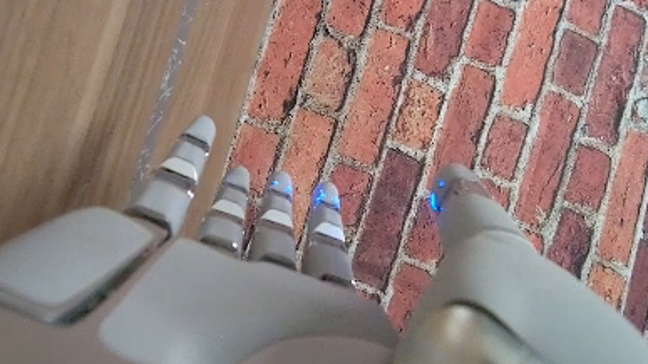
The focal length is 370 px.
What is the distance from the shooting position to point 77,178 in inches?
7.21

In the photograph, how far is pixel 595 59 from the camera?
1.865 ft

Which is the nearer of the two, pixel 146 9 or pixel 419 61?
pixel 146 9

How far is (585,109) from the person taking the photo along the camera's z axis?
0.565m

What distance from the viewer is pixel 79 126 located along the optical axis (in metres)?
0.172

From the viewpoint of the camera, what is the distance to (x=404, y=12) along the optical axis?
21.13 inches

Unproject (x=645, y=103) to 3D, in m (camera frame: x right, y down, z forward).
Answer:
(0.484, -0.110, 0.577)

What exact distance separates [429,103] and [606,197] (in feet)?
0.972

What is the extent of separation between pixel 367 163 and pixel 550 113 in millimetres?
281

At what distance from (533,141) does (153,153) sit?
1.702 ft

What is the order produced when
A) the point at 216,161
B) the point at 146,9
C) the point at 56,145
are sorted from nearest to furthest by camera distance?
1. the point at 56,145
2. the point at 146,9
3. the point at 216,161

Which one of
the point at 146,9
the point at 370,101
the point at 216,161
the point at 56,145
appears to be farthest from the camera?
the point at 370,101

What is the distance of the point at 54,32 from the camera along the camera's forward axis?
140 millimetres

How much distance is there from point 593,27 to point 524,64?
0.401ft

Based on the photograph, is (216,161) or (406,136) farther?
(406,136)

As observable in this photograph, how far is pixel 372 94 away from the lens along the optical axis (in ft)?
1.738

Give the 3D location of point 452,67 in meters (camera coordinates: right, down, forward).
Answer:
(0.186, -0.153, 0.543)

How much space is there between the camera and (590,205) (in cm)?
56.3

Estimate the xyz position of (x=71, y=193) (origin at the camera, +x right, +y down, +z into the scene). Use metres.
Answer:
(-0.127, 0.005, 0.182)

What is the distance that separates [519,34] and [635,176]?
0.862 feet

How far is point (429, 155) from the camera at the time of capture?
0.538 m

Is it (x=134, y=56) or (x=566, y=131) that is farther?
(x=566, y=131)

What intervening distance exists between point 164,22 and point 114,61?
0.177 feet
